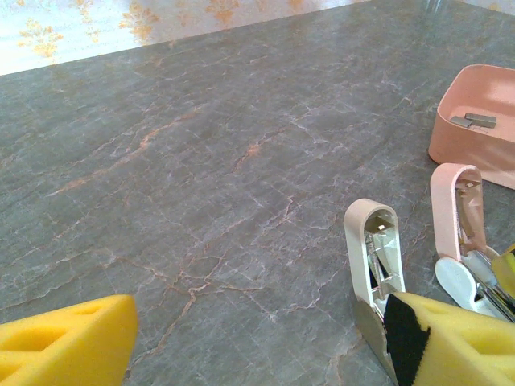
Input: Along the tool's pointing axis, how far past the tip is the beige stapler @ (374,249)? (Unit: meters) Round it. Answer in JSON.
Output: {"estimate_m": 0.06}
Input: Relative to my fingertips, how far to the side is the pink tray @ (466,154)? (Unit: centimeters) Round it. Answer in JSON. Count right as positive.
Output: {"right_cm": 17}
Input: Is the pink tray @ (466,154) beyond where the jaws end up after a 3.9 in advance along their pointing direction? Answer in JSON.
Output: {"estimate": true}
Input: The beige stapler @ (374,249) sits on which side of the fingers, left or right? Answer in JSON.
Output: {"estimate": "right"}
